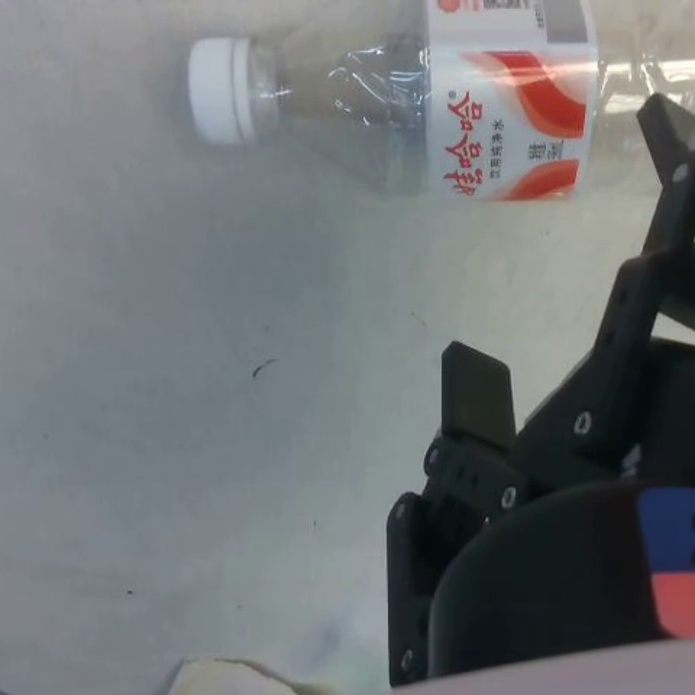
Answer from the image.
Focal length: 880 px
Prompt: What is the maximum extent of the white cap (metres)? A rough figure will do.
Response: About 0.03 metres.

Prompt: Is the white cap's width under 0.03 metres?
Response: Yep.

